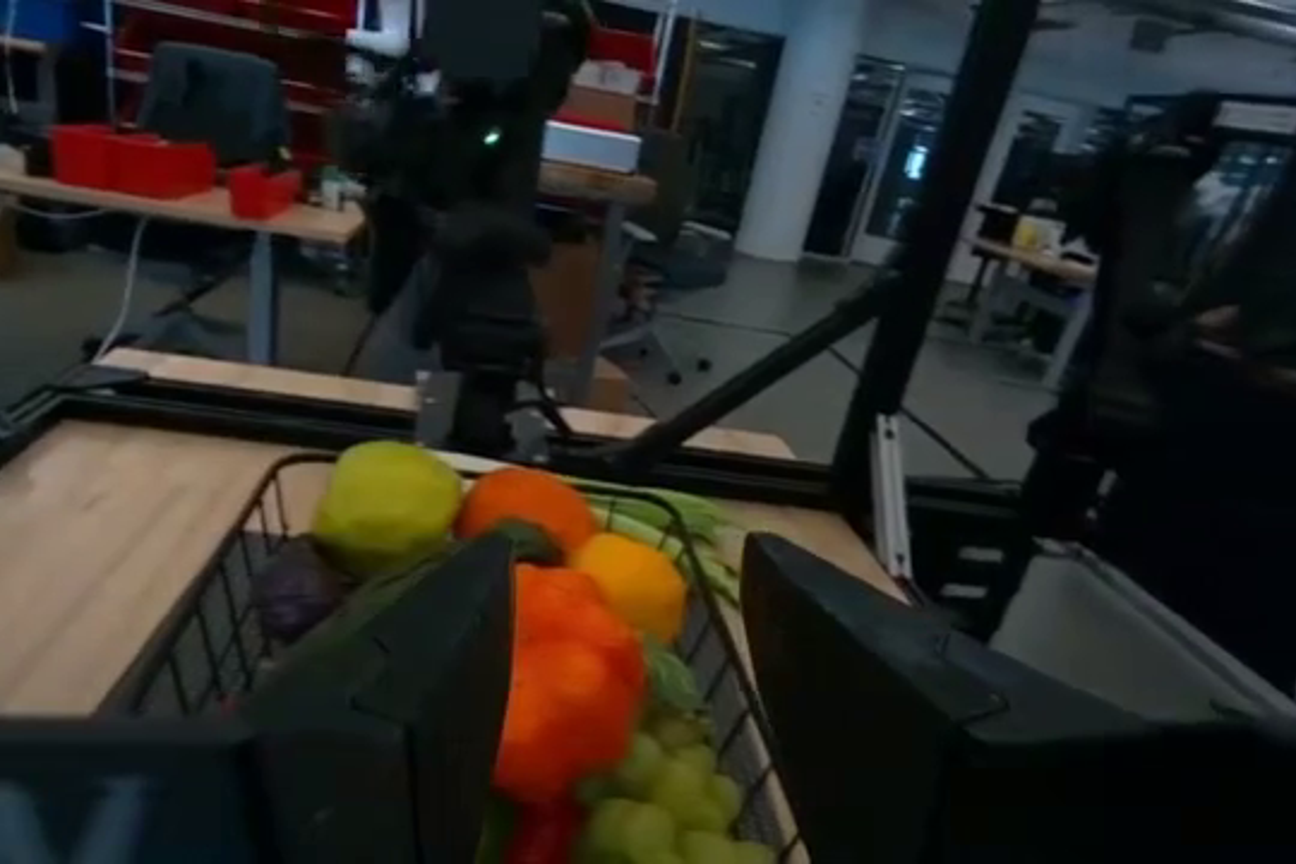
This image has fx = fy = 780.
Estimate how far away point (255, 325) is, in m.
2.377
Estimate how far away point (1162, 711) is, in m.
2.028
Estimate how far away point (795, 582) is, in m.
0.088
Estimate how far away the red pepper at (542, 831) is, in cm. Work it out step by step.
Real span: about 2.1 cm
Edges: (514, 831), (579, 831)
Apparent span = 579 - 514 = 65 px
Distance from the camera = focal length * real span / apparent span = 780 * 2.1 / 65 = 25.2 cm
